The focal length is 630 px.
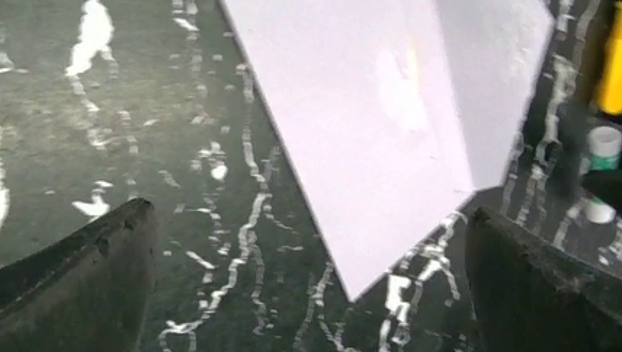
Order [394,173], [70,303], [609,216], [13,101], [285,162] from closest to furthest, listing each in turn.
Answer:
[70,303]
[13,101]
[285,162]
[394,173]
[609,216]

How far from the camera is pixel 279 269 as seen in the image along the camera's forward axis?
332 mm

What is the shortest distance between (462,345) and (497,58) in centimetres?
22.4

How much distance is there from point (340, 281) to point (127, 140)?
16.3cm

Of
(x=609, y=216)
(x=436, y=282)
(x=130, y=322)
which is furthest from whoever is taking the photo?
(x=609, y=216)

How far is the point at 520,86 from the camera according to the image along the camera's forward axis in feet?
1.298

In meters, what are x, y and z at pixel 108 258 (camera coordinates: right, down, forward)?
(-0.037, 0.015, 0.115)

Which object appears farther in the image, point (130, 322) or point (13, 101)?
point (13, 101)

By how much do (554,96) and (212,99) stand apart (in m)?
0.263

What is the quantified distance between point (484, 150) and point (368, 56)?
124mm

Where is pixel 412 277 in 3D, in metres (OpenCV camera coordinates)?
(0.065, 0.064, 0.407)

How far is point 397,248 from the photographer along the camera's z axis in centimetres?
38.3

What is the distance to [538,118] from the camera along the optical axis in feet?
1.397

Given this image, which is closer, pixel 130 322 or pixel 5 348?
pixel 5 348

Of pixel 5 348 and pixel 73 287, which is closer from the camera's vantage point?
pixel 5 348

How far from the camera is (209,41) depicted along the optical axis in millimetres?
257

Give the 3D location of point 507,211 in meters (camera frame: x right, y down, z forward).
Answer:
(0.140, 0.025, 0.447)

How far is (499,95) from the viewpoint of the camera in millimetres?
383

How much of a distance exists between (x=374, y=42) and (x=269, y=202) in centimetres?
9.4

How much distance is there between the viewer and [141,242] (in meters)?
0.135

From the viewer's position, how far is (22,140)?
229mm

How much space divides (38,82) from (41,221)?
56mm

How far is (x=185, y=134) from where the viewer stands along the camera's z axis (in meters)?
0.268
